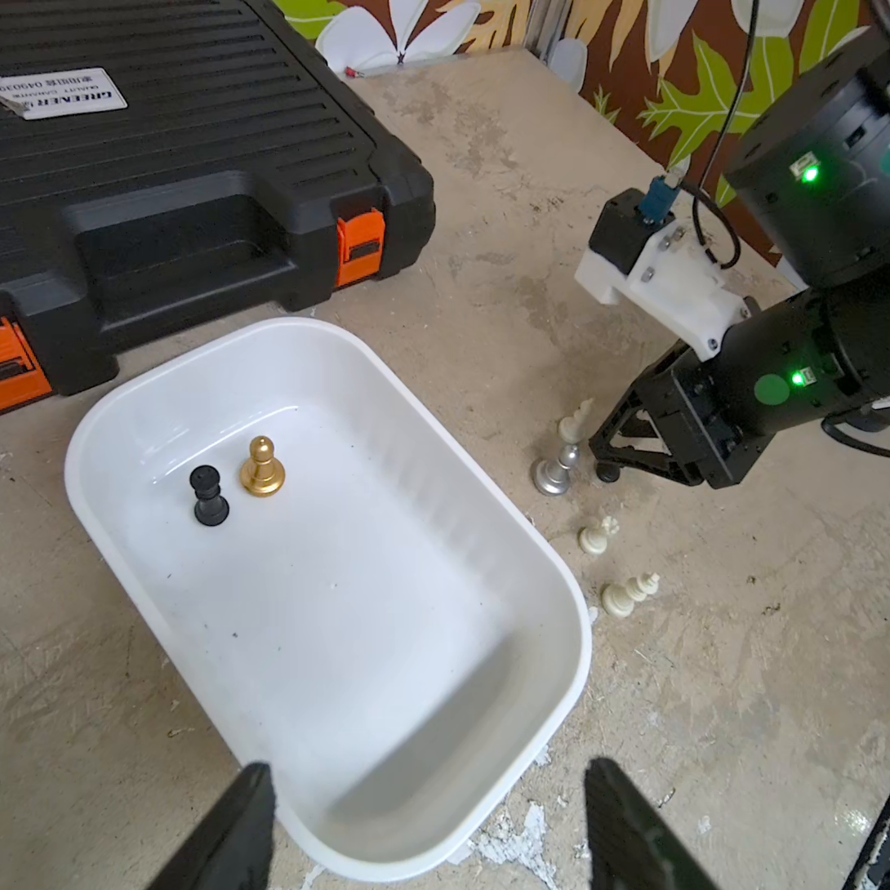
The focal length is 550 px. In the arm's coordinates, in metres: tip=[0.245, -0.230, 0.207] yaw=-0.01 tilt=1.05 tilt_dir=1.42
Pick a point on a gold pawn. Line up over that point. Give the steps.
Gold pawn: pixel (260, 471)
Where the gripper would land: (343, 830)
Gap right in the picture: about -0.063 m
Gap up in the picture: about 0.165 m
Picture right, in the arm's axes = (cos(yaw), sin(yaw)) = (cos(-0.01), sin(-0.01)) = (1.000, -0.010)
Picture up, in the arm's axes = (-sin(yaw), cos(yaw)) = (0.010, 1.000)
Move = gap right * picture right + gap up * picture up = -0.063 * (1.000, -0.010) + 0.165 * (0.010, 1.000) = (-0.061, 0.166) m
Goal = tip + move = (0.245, -0.230) + (-0.061, 0.166) = (0.184, -0.064) m
Distance to move = sqrt((-0.061)^2 + 0.166^2) = 0.177 m
Lined up to begin with (within 0.02 m)? 0.177 >= 0.02, so no
